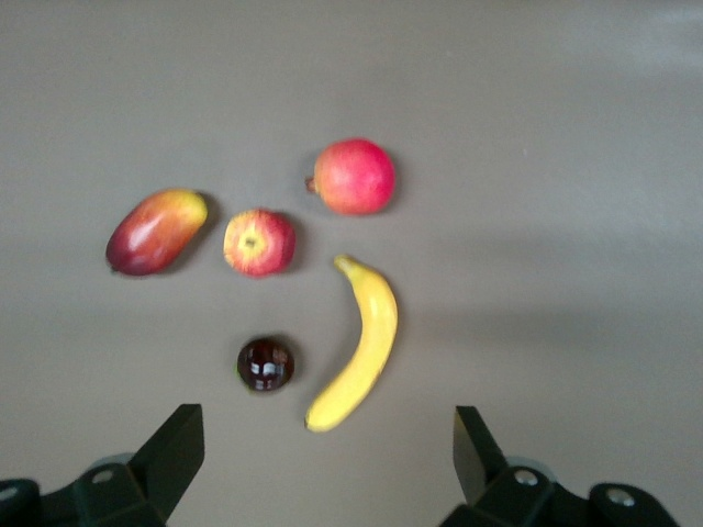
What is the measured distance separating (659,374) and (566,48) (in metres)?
0.353

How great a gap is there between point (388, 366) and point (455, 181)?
0.213 m

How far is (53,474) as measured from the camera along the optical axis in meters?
0.527

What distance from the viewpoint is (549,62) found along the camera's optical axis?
42.9cm

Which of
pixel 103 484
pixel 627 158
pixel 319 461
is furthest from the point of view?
pixel 319 461

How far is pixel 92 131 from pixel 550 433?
2.014 ft

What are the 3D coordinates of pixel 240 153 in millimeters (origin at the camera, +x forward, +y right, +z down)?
(467, -127, -127)

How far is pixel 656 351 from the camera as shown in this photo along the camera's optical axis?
17.49 inches

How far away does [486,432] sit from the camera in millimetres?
130

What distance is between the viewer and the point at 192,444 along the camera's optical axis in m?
0.143

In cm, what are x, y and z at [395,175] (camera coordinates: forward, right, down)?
(45.4, 4.4, -9.9)

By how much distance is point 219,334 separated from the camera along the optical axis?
1.606ft

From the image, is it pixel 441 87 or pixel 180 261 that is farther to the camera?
pixel 180 261

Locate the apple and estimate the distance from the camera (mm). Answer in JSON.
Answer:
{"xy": [259, 240], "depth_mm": 410}

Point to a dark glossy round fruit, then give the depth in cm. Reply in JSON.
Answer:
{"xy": [266, 365], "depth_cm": 43.6}

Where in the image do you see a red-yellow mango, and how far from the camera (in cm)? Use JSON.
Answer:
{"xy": [155, 230], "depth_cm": 42.8}

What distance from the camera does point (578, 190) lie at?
43.7 cm

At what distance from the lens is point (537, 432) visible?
1.522 ft

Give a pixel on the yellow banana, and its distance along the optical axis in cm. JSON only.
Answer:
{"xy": [360, 347], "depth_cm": 44.0}

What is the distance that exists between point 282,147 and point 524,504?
1.402 ft

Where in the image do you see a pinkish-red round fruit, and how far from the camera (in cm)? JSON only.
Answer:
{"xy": [354, 175], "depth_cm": 38.9}

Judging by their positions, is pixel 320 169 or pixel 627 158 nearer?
pixel 320 169
